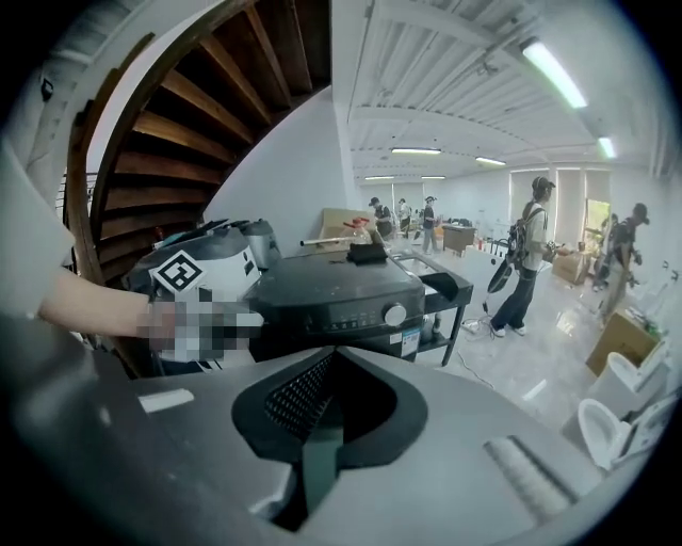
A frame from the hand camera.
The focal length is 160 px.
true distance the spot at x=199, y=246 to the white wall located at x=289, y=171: 1.31m.
